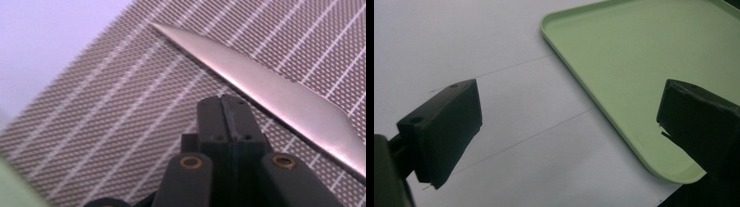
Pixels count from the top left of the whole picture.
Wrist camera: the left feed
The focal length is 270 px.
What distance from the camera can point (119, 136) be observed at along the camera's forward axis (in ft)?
0.398

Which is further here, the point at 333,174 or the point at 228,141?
the point at 333,174

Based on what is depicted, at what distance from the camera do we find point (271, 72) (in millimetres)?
122

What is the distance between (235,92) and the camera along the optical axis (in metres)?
0.123

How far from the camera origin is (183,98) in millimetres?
123

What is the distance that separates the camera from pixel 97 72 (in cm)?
12.7

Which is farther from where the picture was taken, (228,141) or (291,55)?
(291,55)

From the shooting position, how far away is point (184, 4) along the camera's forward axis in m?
0.132

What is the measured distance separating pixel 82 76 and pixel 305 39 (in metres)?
0.105

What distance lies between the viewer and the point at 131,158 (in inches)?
4.70

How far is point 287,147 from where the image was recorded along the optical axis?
4.60 inches

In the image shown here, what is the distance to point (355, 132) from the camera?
0.115 meters

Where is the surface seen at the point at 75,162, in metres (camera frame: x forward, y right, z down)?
(0.119, -0.046, 0.025)

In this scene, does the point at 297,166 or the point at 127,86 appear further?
the point at 127,86

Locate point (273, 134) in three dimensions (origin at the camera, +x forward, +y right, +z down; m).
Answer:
(0.118, 0.040, 0.014)

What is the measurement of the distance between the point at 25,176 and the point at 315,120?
0.413ft

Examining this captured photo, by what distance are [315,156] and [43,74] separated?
12.7 cm

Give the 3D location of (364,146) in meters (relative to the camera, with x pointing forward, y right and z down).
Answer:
(0.113, 0.078, 0.018)

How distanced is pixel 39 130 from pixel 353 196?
138 mm

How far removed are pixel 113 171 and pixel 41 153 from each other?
33 mm

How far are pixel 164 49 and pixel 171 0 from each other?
0.026 meters
